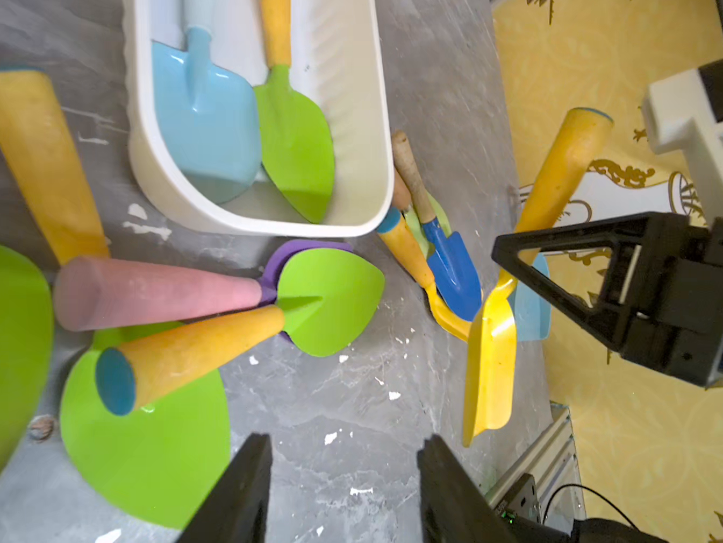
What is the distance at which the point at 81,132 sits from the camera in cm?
17.0

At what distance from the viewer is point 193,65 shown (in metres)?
0.206

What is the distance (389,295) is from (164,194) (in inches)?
8.84

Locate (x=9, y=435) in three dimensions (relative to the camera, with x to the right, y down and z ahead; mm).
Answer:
(-141, 61, 137)

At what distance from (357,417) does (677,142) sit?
0.853 feet

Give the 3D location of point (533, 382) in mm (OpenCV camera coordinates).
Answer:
(257, 155, 573)

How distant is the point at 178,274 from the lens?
6.18 inches

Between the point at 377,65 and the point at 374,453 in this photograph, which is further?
the point at 374,453

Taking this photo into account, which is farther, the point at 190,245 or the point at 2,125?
the point at 190,245

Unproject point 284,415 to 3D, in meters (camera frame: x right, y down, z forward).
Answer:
(-0.053, 0.090, 0.244)

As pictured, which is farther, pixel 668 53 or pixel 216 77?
pixel 668 53

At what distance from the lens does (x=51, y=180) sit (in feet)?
0.454

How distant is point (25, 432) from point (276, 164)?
0.619ft

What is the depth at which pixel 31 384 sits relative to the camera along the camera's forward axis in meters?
0.144

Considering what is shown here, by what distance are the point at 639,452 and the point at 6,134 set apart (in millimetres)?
814

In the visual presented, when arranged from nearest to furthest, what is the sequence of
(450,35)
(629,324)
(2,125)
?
(2,125)
(629,324)
(450,35)

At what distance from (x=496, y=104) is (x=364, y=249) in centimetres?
43.4

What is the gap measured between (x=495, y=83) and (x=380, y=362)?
0.518 m

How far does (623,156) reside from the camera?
59.7 centimetres

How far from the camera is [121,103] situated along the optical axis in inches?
7.27

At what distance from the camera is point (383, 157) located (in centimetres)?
25.7

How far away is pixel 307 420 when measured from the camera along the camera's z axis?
258mm

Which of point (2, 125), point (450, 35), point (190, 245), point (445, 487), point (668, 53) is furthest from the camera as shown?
point (668, 53)
